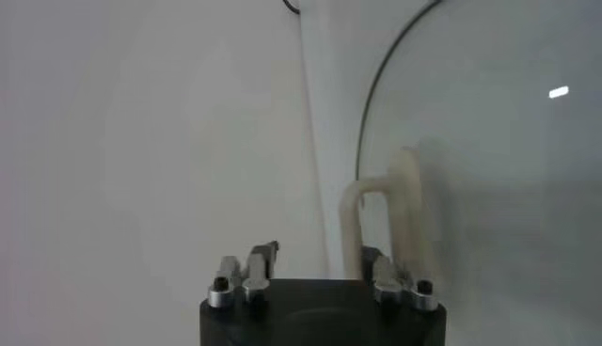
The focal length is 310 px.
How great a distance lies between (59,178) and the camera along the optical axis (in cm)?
46.7

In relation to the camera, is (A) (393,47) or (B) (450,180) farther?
(A) (393,47)

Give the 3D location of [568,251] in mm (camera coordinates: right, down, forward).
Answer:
(111, 32, 128)

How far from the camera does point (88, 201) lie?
0.47 metres

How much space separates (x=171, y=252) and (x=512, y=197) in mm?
463

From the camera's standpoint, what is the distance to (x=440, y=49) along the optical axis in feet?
0.61

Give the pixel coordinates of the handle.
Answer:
[378,225]

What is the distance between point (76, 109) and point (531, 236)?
584 mm

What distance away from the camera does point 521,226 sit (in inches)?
5.81

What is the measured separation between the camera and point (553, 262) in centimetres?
13.4

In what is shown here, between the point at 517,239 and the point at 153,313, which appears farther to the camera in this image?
the point at 153,313

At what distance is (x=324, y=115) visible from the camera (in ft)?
1.45

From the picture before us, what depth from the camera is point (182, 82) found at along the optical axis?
0.50 m

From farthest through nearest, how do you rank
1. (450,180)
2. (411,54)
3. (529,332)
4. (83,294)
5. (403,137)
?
(83,294) > (403,137) > (411,54) > (450,180) > (529,332)

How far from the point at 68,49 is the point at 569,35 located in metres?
0.61

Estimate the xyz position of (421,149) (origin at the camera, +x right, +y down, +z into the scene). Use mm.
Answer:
(84, -17, 219)

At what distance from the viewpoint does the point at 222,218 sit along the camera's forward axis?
0.49 meters

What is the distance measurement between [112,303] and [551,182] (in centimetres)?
54.9
